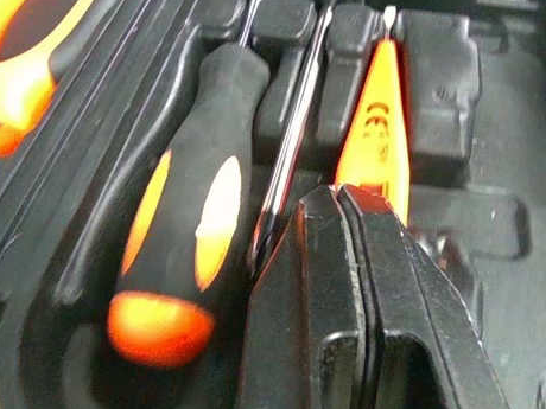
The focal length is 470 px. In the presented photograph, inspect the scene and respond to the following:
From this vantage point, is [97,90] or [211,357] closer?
[211,357]

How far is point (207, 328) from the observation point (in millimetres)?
92

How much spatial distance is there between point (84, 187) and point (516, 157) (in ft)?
0.350

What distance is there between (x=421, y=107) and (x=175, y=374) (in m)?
0.084

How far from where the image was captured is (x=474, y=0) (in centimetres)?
14.9

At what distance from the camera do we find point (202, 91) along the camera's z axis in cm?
12.0

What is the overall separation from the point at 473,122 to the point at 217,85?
6.5 centimetres

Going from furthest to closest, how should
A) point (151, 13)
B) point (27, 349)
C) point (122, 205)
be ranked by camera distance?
point (151, 13)
point (122, 205)
point (27, 349)

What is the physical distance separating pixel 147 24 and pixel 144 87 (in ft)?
0.078

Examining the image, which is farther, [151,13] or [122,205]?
[151,13]

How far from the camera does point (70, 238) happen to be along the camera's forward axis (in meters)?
0.098

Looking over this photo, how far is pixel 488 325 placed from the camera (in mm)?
100

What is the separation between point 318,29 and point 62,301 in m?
0.097

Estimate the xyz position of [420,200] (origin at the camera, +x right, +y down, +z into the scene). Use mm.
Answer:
(37, -1, 115)

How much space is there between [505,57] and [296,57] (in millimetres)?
68

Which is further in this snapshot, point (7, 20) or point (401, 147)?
point (7, 20)

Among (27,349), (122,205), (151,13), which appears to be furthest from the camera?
(151,13)

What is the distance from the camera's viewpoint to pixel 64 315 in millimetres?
95

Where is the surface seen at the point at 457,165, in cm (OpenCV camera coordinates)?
(4.5, -1.0, 11.3)

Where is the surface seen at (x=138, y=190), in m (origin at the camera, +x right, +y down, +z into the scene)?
(-0.031, -0.003, 0.111)

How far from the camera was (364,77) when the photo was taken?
0.127m

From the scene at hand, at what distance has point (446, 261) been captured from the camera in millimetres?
103

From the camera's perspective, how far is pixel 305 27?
0.132 meters
